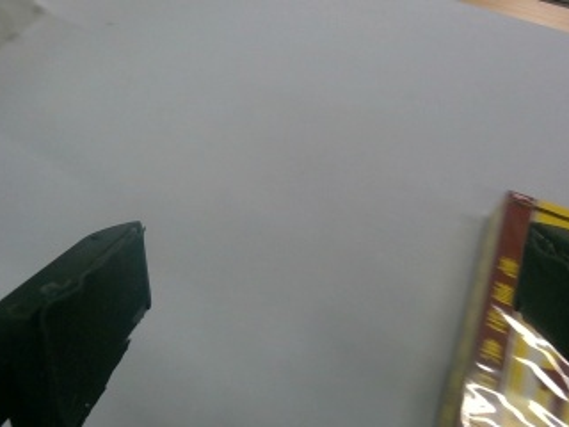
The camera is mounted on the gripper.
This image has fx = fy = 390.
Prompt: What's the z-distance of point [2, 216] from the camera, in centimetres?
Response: Depth: 19.7 cm.

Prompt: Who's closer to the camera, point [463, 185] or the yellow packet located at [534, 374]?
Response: That would be the yellow packet located at [534, 374].

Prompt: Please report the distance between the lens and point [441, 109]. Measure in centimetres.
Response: Roughly 21.2 cm from the viewpoint.

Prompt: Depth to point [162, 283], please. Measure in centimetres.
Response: About 17.3 cm.

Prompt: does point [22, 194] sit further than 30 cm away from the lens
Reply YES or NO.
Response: NO

